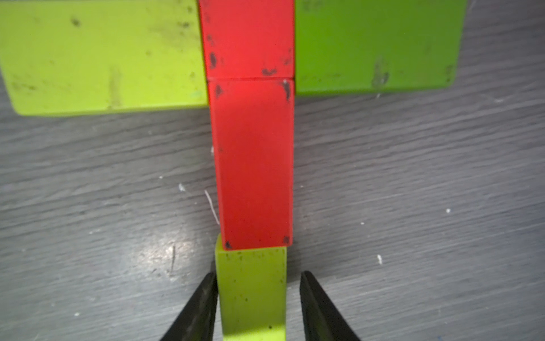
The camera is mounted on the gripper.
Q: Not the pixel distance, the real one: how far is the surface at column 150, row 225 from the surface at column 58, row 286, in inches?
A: About 2.1 inches
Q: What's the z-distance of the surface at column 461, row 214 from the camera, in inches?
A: About 3.9 inches
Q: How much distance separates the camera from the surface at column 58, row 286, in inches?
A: About 3.6 inches
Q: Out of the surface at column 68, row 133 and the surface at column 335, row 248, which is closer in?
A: The surface at column 68, row 133
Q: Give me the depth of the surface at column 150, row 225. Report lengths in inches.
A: About 3.4 inches
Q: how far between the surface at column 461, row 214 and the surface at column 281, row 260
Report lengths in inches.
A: About 3.9 inches
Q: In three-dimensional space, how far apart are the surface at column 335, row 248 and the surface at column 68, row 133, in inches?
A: About 5.0 inches
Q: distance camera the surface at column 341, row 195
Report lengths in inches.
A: About 3.6 inches
